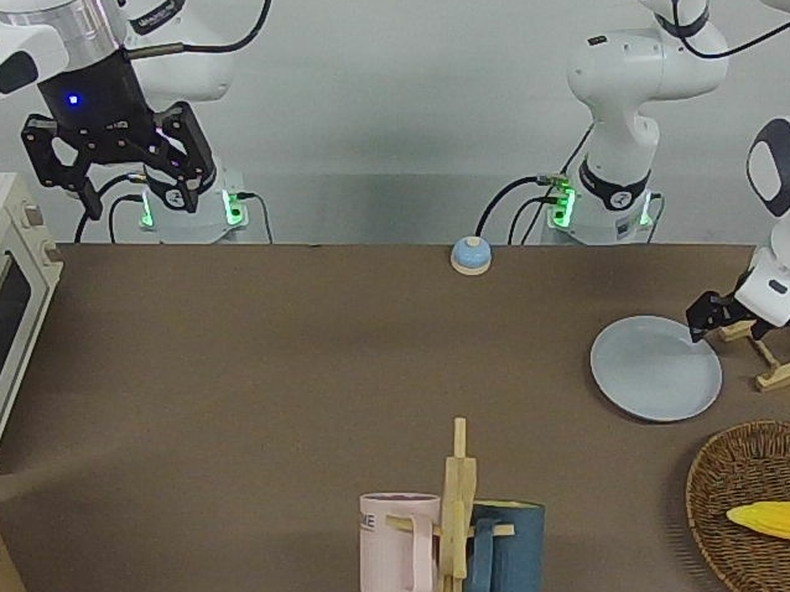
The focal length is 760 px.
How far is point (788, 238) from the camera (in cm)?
85.0
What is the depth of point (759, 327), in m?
1.064
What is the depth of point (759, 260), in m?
0.887
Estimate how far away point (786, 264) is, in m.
0.864
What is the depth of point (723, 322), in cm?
100.6
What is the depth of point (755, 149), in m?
0.869
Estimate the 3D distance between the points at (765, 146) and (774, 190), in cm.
5.0
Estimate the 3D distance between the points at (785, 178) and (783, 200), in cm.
2.4
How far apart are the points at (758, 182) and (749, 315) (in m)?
0.191
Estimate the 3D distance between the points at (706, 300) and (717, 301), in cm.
1.4
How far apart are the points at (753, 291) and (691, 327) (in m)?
0.144
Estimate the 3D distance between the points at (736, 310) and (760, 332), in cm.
10.2
